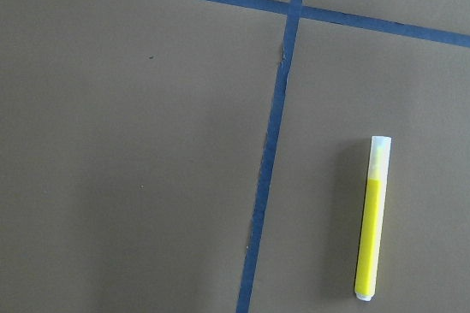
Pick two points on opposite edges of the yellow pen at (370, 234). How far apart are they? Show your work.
Physical size ≈ 13.3 cm
Edges: (363, 299), (381, 136)
Size in pixels = sqrt((381 - 363)^2 + (299 - 136)^2) = 164 px
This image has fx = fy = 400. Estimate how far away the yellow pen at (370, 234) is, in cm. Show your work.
Distance = focal length * physical size / size in pixels = 400 * 13.3 / 164 = 32.4 cm
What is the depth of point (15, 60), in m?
0.324
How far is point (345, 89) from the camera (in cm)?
33.3
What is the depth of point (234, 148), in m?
0.329
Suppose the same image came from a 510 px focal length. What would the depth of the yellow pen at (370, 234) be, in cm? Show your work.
Distance = focal length * physical size / size in pixels = 510 * 13.3 / 164 = 41.4 cm
